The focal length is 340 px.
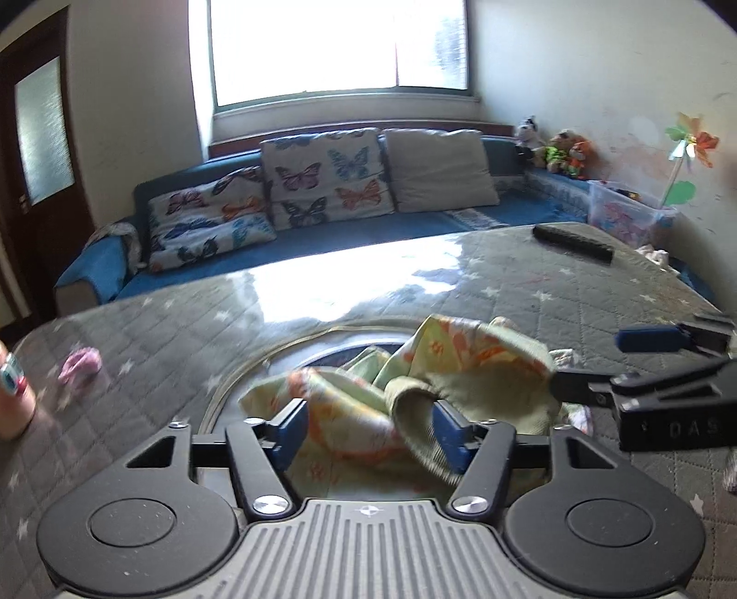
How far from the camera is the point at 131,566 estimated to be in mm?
34

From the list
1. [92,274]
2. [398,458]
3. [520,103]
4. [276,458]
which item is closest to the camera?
[276,458]

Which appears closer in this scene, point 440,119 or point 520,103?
point 520,103

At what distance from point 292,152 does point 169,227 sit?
0.70m

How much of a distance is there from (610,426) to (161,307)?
0.56 m

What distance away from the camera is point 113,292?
1087 mm

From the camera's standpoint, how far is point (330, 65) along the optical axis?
2.02m

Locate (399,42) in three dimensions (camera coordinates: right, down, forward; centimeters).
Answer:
(21.9, -221.7, 201.7)

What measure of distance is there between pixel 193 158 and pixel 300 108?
0.93 m

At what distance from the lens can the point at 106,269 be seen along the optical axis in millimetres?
1061

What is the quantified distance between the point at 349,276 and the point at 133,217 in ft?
5.25

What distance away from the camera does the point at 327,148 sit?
1517 mm

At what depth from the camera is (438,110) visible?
2310 mm

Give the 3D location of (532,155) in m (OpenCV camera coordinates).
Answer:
(1.007, -1.049, 1.790)

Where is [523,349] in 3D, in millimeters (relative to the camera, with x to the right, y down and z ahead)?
(94, 16, 197)

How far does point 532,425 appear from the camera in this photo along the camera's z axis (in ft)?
0.58

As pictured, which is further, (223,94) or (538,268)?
(223,94)

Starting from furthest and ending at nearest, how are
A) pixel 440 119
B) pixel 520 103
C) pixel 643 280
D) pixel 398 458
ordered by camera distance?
pixel 440 119 > pixel 520 103 > pixel 643 280 > pixel 398 458

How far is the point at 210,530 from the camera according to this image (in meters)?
0.05

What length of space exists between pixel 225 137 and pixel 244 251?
1.22 m

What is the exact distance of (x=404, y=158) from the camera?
1.65m

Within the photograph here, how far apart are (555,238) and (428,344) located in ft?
1.51

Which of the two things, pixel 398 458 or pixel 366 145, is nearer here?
pixel 398 458
